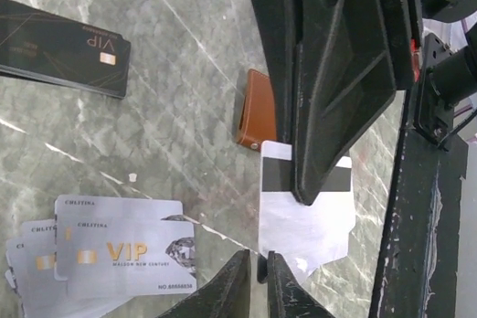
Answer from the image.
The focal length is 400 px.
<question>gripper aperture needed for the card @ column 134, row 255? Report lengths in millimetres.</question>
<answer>Around 53 mm, I'd say.</answer>
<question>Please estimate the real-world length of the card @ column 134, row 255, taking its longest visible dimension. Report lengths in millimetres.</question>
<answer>It comes to about 80 mm.</answer>
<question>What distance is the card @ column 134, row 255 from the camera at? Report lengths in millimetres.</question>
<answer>274 mm from the camera.</answer>
